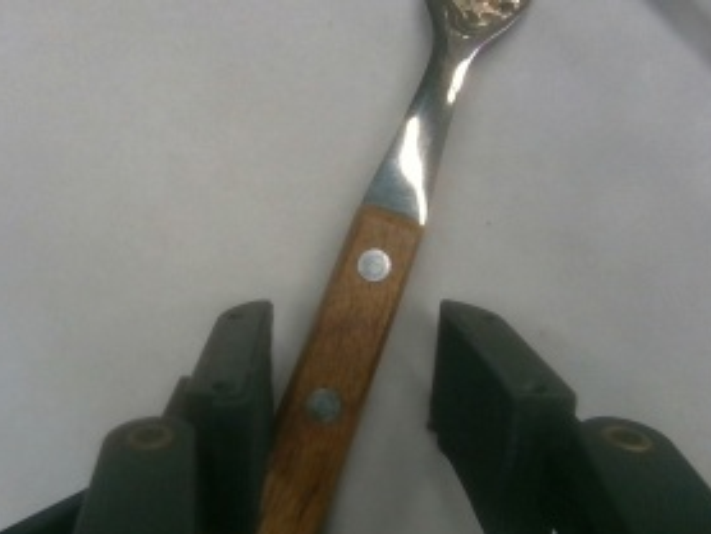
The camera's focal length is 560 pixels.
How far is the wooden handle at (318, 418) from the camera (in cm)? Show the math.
Physical size ≈ 1.4 cm
Endpoints: (283, 405), (354, 433)
Size in pixels = sqrt((354 - 283)^2 + (433 - 405)^2) = 76 px
Depth = focal length * physical size / size in pixels = 560 * 1.4 / 76 = 10.3 cm
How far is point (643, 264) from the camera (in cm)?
11.2
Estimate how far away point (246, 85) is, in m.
0.121
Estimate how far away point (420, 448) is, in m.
0.110
